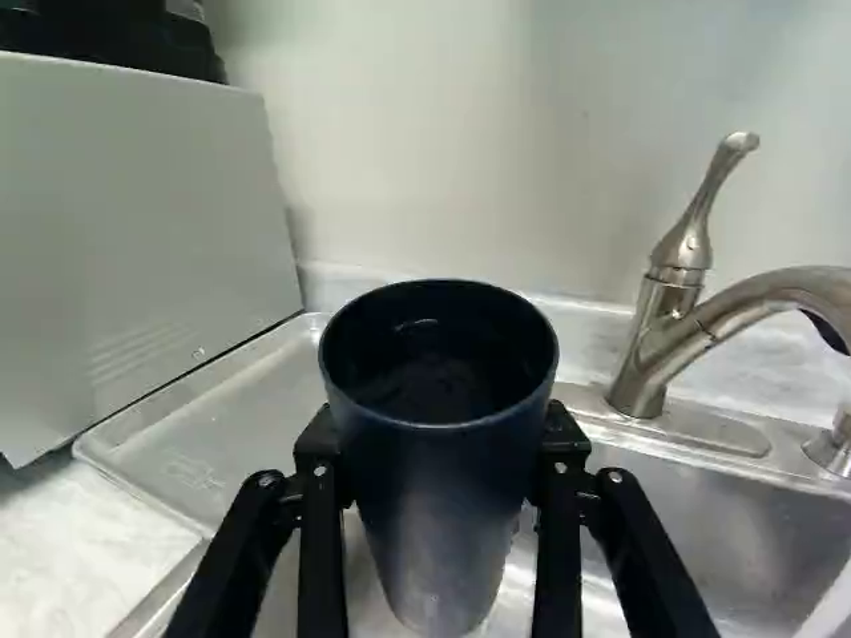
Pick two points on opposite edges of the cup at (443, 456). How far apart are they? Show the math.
Real size ≈ 6.3 cm
Endpoints: (342, 435), (531, 475)
Apparent size = √((531 - 342)² + (475 - 435)²) = 193 px
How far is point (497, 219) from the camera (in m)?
0.418
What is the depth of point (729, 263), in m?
0.353
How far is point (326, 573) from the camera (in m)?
0.089
